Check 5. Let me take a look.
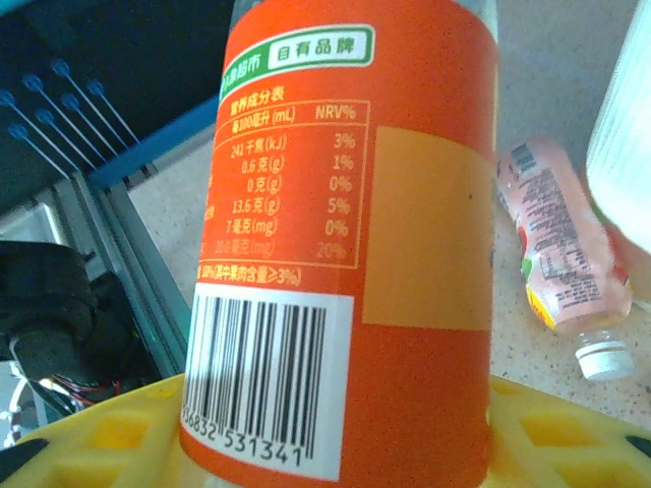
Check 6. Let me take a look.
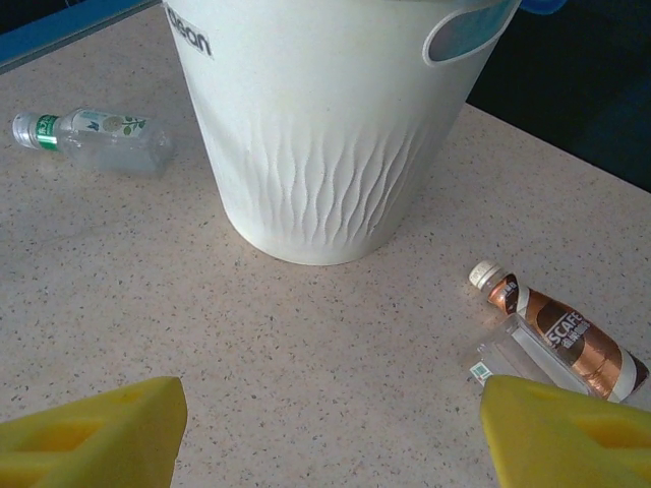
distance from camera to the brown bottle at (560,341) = 13.6 in
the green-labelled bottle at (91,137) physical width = 2.6 in
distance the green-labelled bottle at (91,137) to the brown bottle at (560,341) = 20.0 in
